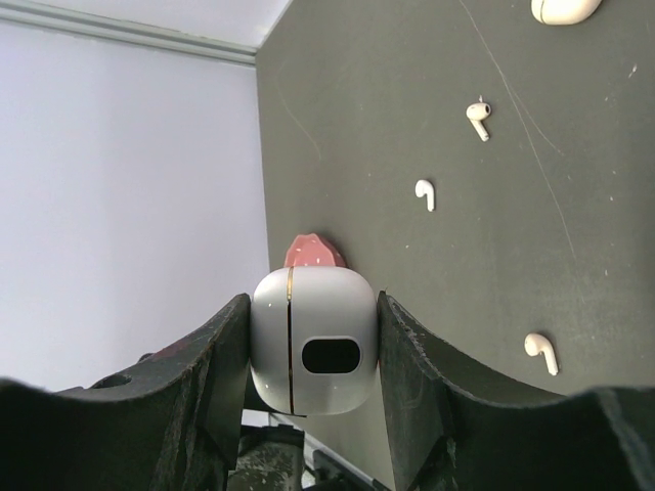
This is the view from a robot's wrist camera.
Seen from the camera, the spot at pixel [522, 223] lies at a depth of 31.0 centimetres.
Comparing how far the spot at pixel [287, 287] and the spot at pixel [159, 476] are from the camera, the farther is the spot at pixel [287, 287].
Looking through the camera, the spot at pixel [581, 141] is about 26.9 centimetres away.
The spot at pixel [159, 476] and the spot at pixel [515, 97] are 33.9 centimetres apart.
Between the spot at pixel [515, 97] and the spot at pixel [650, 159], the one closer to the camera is the spot at pixel [650, 159].
